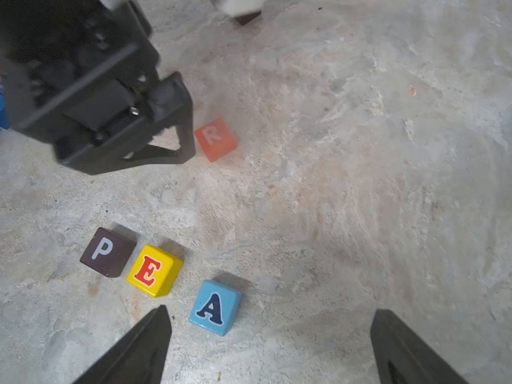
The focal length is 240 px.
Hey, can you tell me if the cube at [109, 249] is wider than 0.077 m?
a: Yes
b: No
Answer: b
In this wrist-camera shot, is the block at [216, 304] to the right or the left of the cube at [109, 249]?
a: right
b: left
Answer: a
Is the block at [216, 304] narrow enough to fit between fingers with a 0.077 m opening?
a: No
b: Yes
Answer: b
